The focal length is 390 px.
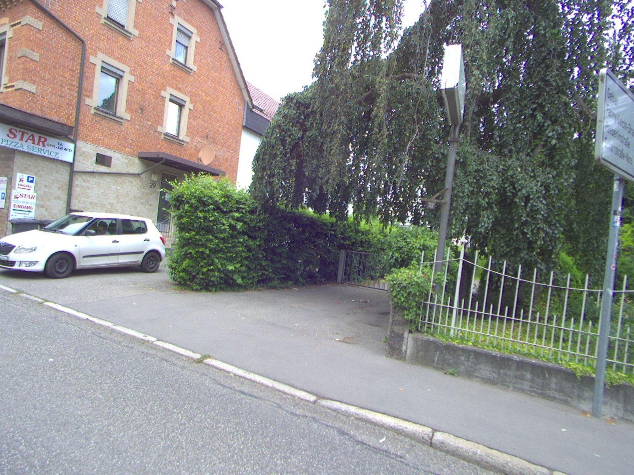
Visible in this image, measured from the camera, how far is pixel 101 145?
13.6m

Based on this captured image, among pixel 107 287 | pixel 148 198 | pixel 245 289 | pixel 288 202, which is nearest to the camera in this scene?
pixel 107 287

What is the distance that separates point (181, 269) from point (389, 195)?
702 cm

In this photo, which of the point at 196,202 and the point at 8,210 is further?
the point at 8,210

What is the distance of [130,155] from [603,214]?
14650 mm

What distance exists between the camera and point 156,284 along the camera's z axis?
9015 millimetres

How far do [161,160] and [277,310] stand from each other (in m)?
10.4

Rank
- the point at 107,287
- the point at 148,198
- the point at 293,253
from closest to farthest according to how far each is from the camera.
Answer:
the point at 107,287
the point at 293,253
the point at 148,198

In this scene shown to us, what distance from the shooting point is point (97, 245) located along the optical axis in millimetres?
9134

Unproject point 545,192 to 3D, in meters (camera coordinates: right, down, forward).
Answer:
(4.27, -0.80, 7.58)

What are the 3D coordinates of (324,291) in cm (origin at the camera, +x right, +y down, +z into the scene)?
(20, 155, 1162)

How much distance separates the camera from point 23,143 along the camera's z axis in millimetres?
11267

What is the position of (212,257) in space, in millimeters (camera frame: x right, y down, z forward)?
(-2381, 441, 8818)

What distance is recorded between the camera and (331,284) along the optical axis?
13612 mm

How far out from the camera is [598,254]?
8860mm

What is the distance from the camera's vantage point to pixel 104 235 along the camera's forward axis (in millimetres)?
9435

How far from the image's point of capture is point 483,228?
7942 mm

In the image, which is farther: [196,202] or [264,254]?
[264,254]

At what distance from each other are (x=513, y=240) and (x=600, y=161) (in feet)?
16.1

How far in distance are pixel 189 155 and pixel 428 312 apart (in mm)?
14322

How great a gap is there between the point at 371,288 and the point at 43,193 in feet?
36.4

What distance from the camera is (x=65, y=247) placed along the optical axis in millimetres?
8506

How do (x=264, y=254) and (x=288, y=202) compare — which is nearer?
(x=264, y=254)
